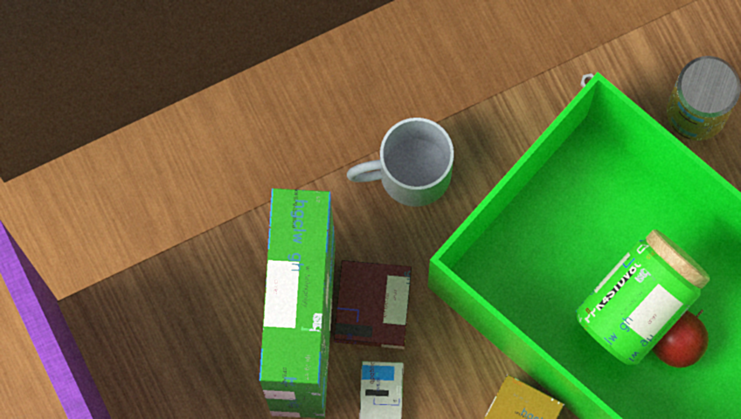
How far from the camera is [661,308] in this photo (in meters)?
2.935

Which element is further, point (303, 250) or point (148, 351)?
point (148, 351)

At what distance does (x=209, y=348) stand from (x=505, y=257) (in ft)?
1.084

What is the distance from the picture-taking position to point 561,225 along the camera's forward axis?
10.085 feet

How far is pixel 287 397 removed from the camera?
287.7 centimetres

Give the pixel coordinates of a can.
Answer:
(702, 98)

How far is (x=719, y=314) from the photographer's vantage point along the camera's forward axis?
10.022 feet

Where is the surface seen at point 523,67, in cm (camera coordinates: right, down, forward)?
(20.2, -18.7, 378.1)

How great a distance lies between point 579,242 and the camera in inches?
120.88

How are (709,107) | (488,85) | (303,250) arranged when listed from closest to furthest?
(303,250)
(709,107)
(488,85)

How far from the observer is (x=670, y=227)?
307.3 cm

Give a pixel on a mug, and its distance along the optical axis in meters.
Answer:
(411, 162), 3.087 meters

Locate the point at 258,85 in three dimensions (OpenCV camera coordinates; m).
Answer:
(-0.148, -0.163, 3.778)

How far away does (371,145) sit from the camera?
3762 millimetres

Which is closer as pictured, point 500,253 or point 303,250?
point 303,250

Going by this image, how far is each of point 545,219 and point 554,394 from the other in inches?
7.50

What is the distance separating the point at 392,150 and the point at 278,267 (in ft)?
1.160

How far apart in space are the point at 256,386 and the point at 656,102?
1.736 ft

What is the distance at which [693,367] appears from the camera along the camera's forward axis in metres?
3.044
